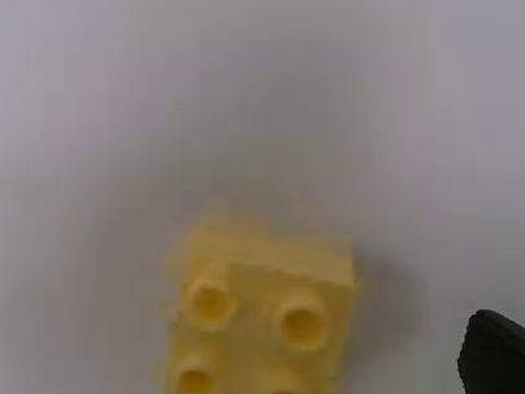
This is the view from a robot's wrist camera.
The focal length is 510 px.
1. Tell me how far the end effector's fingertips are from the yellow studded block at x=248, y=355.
6 mm
